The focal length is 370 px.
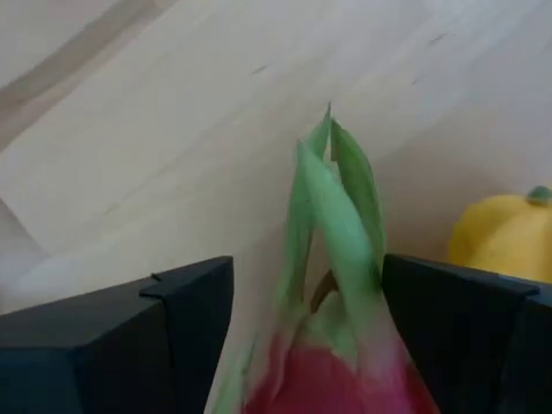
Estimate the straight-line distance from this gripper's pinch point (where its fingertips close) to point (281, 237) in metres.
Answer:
0.044

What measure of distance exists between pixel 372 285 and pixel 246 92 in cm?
8.4

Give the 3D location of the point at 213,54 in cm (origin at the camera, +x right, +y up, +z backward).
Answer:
(-2.3, 5.6, -13.7)

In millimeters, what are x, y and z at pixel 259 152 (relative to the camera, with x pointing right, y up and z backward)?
(-7, 21, -145)

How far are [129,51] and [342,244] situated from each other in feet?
0.345

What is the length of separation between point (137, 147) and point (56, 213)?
0.147ft

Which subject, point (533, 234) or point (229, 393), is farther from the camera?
point (229, 393)

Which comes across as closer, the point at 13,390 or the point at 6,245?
the point at 13,390

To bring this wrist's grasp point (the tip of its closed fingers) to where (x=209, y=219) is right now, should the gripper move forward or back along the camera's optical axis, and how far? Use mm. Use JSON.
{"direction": "forward", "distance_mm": 42}

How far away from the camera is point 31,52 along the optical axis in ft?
0.449

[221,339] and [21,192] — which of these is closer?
[221,339]

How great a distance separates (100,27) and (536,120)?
0.545 feet

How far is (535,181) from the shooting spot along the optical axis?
0.480 ft

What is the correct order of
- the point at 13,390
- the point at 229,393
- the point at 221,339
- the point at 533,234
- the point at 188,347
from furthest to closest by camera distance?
the point at 229,393 → the point at 533,234 → the point at 221,339 → the point at 188,347 → the point at 13,390

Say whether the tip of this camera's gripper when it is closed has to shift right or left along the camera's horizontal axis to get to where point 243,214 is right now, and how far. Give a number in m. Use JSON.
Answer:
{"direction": "left", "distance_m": 0.022}

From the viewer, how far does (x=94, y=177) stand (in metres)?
0.148

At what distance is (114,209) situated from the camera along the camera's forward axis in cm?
15.1

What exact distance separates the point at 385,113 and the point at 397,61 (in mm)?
19

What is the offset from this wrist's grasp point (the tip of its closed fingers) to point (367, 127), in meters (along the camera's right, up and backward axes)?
(0.026, 0.050, -0.033)

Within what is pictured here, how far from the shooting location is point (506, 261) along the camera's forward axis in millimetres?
109

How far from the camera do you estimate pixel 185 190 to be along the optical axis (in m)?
0.148

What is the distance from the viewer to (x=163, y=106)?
141mm

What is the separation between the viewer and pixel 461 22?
0.437 feet

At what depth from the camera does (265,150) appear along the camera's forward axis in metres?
0.145

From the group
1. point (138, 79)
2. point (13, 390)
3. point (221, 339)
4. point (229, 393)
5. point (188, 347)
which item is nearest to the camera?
point (13, 390)

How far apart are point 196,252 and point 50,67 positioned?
90 mm

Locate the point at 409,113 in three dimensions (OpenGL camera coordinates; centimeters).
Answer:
(5.0, 3.5, -14.1)
